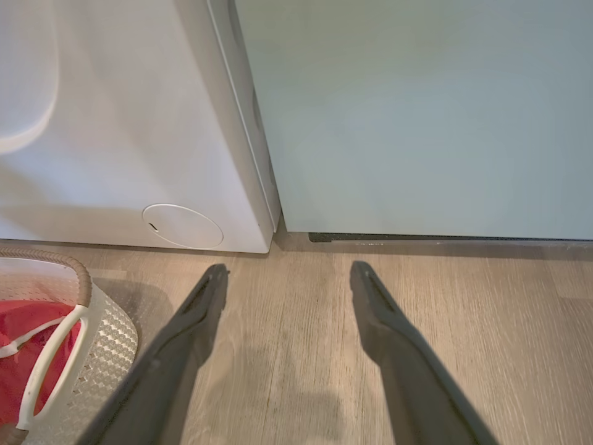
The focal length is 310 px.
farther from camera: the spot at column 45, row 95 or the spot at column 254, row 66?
The spot at column 45, row 95
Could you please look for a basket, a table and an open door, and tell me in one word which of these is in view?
Basket
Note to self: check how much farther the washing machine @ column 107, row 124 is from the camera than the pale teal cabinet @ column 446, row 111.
Roughly 4 centimeters
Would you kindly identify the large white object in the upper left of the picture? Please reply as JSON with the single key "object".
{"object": "washing machine"}
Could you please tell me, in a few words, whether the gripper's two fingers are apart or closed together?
Apart, with a gap between
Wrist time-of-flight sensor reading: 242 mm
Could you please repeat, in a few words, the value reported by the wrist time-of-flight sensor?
242 mm
